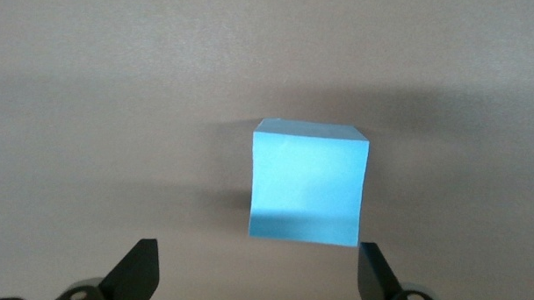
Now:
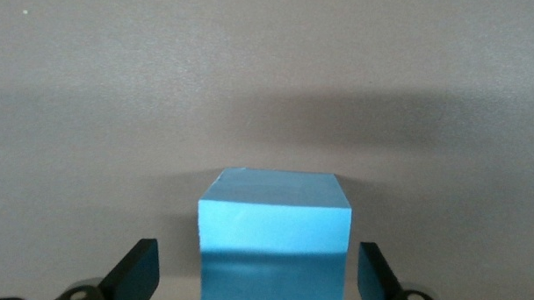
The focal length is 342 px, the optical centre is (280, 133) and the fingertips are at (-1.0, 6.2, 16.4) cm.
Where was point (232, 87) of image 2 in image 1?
[272, 51]
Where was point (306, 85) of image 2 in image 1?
[332, 51]
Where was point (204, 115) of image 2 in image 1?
[248, 74]
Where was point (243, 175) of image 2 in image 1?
[281, 122]
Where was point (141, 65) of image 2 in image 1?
[198, 31]
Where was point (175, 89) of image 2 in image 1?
[225, 52]
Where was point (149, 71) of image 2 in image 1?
[205, 37]
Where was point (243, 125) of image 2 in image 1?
[280, 84]
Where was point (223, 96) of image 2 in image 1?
[264, 58]
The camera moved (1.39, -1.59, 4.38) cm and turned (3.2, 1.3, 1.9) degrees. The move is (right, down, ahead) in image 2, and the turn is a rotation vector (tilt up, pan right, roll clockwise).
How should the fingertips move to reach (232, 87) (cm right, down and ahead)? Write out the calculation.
Same point in image 1: (272, 51)
Lens distortion: small
With the camera's turn undone = (272, 51) rotated by (-3.2, -1.3, -1.9) degrees = (262, 71)
Parallax in x = 262 - 232 = 30 px
Pixels from centre = 262 - 280 = -18 px
Depth = (focal length · move right - pixels from centre · move ahead) / parallax = (342 · 1.39 - (-18) · 4.38) / 30 = (475.38 - (-78.84)) / 30 = 554.22 / 30 = 18.5 cm
Right of the camera = (x - centre x) · depth / focal length = (232 - 280) · 18.5 / 342 = -2.6 cm
Down from the camera = (y - centre y) · depth / focal length = (87 - 133) · 18.5 / 342 = -2.5 cm
Offset = (right, down, depth) - fingertips = (-2.6, -2.5, 18.5) - (-1.0, 6.2, 16.4) = (-1.6, -8.7, 2.1) cm
Between the fingers? no
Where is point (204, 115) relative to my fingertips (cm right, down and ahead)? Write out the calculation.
Same point in image 1: (248, 74)
Lens distortion: small
With the camera's turn undone = (248, 74) rotated by (-3.2, -1.3, -1.9) degrees = (239, 95)
Parallax in x = 239 - 204 = 35 px
Pixels from centre = 239 - 280 = -41 px
Depth = (focal length · move right - pixels from centre · move ahead) / parallax = (342 · 1.39 - (-41) · 4.38) / 35 = (475.38 - (-179.58)) / 35 = 654.96 / 35 = 18.7 cm
Right of the camera = (x - centre x) · depth / focal length = (204 - 280) · 18.7 / 342 = -4.2 cm
Down from the camera = (y - centre y) · depth / focal length = (115 - 133) · 18.7 / 342 = -1.0 cm
Offset = (right, down, depth) - fingertips = (-4.2, -1.0, 18.7) - (-1.0, 6.2, 16.4) = (-3.2, -7.2, 2.3) cm
Between the fingers? no
